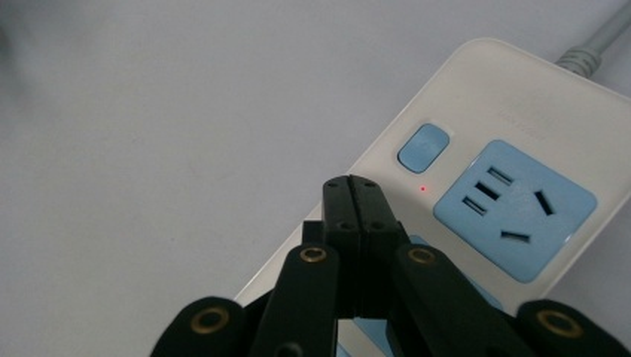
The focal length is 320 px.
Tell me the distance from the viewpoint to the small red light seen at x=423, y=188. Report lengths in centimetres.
10.7 cm.

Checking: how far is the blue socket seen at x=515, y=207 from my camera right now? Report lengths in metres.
0.097 m.

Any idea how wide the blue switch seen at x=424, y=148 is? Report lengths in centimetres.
1.1 cm.

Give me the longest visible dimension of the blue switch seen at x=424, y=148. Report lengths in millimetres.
18 mm.

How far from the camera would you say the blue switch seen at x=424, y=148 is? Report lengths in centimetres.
11.1 cm.

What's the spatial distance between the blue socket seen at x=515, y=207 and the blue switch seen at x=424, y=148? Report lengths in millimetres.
33 mm.

